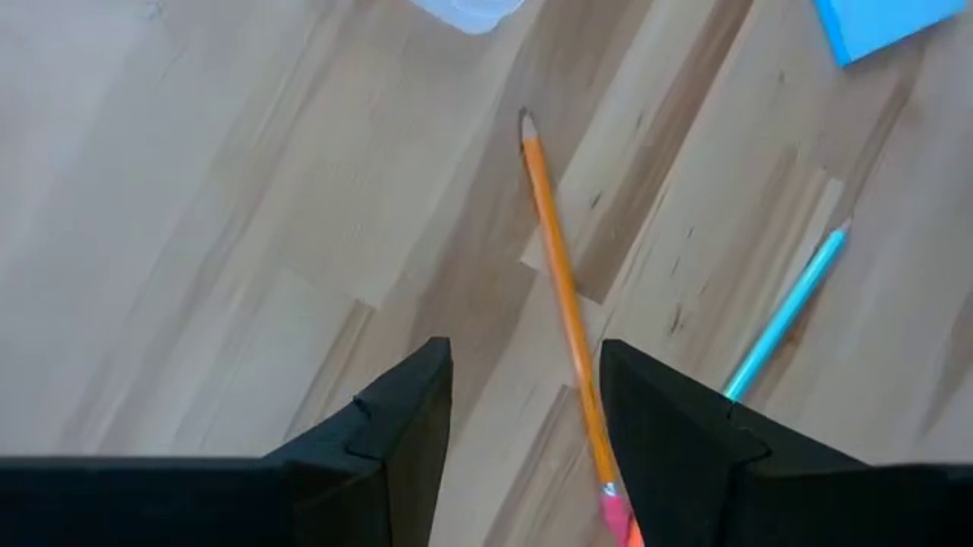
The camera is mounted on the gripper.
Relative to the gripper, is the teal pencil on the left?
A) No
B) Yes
A
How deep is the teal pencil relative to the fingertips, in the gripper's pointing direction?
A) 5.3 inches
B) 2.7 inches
A
